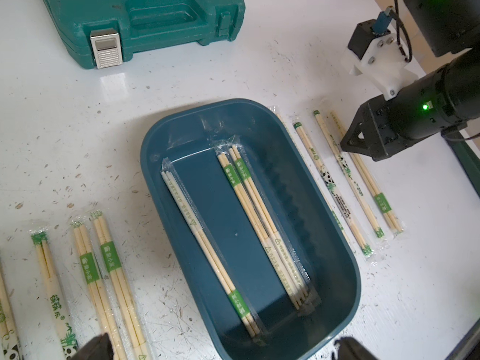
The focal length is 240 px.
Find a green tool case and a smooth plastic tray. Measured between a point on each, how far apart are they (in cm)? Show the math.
Green tool case: at (153, 21), depth ≈ 32.2 cm
Smooth plastic tray: at (180, 136), depth ≈ 27.3 cm
Difference in the image plane ≈ 16.3 cm
Depth difference = 32.2 − 27.3 = 4.9 cm
Total distance = √(difference in the image plane² + depth difference²) = √(16.3² + 4.9²) = 17.0 cm
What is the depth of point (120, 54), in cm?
30.1
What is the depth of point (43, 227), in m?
0.24
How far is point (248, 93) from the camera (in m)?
0.36
